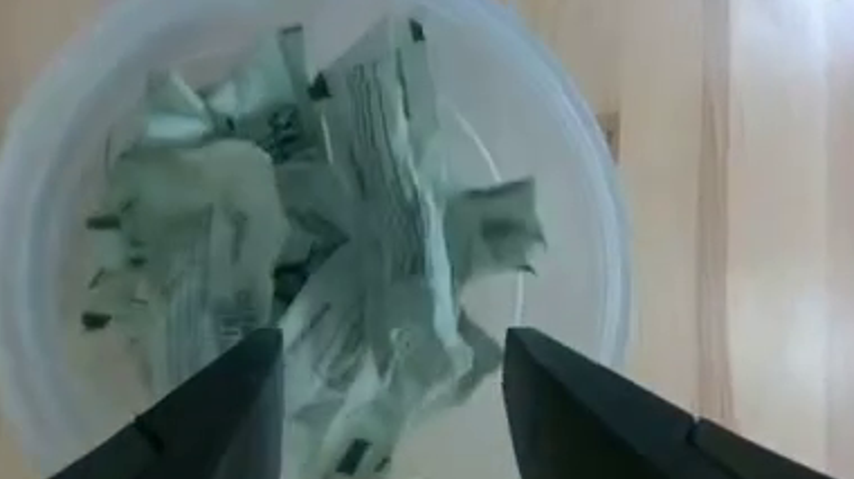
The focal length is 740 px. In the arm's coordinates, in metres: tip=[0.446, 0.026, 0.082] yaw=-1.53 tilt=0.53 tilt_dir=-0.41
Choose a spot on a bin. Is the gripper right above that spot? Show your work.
Bin: pixel (126, 439)
Spot straight below the gripper: (376, 363)
Gap right in the image ~ -0.039 m
Gap up in the image ~ -0.005 m
Image right, in the arm's axes = (cos(yaw), sin(yaw)) = (cos(-1.53), sin(-1.53)) = (0.041, -0.999)
Image up, in the arm's axes = (-sin(yaw), cos(yaw)) = (0.999, 0.041)
Move = gap right * image right + gap up * image up = -0.039 * (0.041, -0.999) + (-0.005) * (0.999, 0.041) = (-0.007, 0.039) m
New position = tip + move = (0.446, 0.026) + (-0.007, 0.039) = (0.439, 0.065) m
Length of the move = sqrt((-0.007)**2 + 0.039**2) = 0.040 m
Lined up (within 0.02 m)? 0.040 >= 0.02, so no
